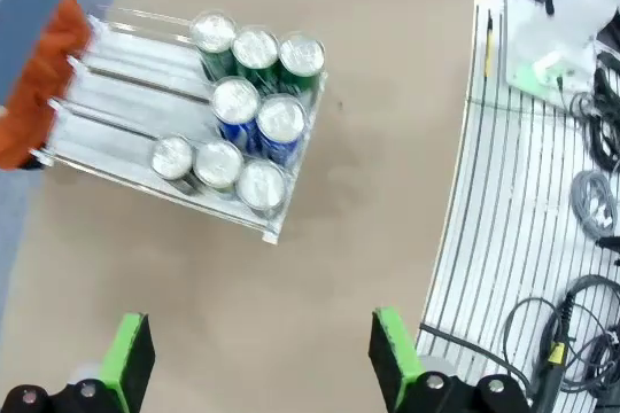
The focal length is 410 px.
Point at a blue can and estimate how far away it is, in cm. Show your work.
Position in the image: (235, 100)
Opposite edges: (214, 115), (255, 116)
Size in the image = √((255 − 214)² + (116 − 115)²) = 41 px
Real size ≈ 4.3 cm
Depth = focal length × real size / size in the image = 410 × 4.3 / 41 = 43.0 cm
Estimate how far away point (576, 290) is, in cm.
62.2
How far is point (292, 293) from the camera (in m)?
0.54
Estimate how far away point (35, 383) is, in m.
0.52
